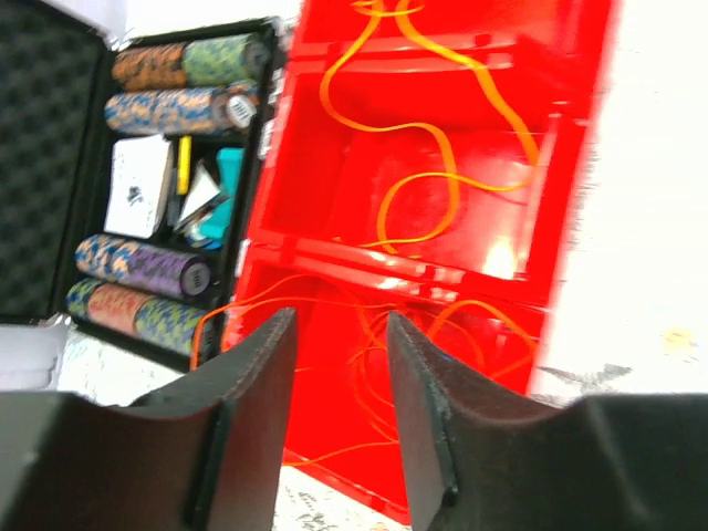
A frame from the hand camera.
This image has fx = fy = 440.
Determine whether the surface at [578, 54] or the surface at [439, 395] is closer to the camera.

surface at [439, 395]

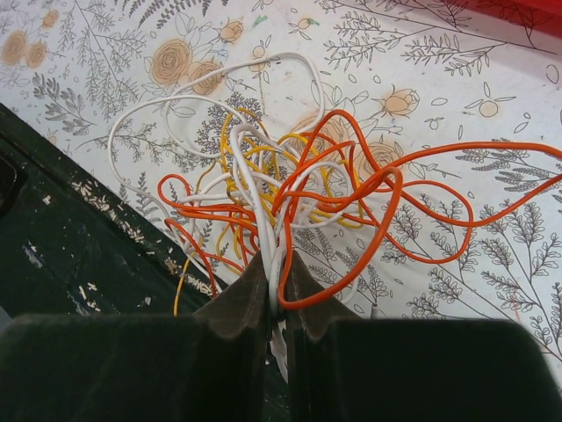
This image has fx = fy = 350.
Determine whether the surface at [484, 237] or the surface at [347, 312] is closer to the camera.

surface at [347, 312]

